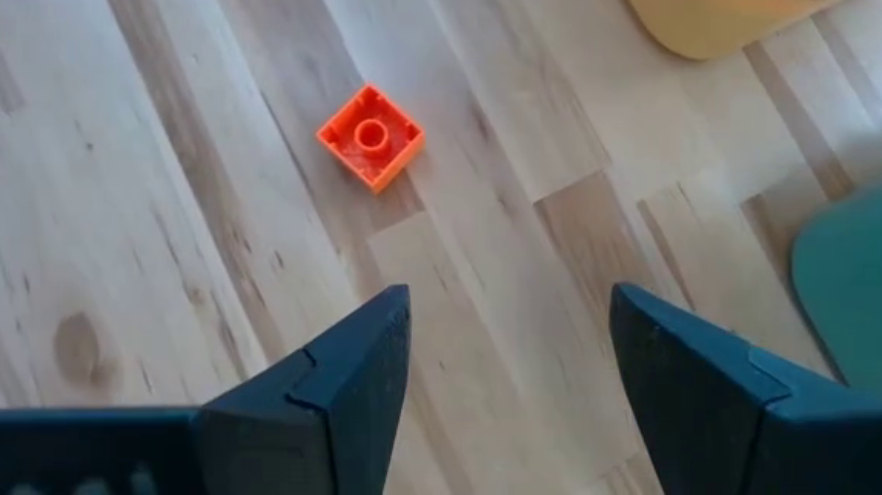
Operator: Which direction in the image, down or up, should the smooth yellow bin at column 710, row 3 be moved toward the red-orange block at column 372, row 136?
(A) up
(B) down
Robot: (B) down
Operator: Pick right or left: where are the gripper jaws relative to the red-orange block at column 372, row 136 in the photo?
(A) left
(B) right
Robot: (B) right
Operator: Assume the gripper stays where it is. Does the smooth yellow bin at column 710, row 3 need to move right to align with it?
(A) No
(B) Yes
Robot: (A) No
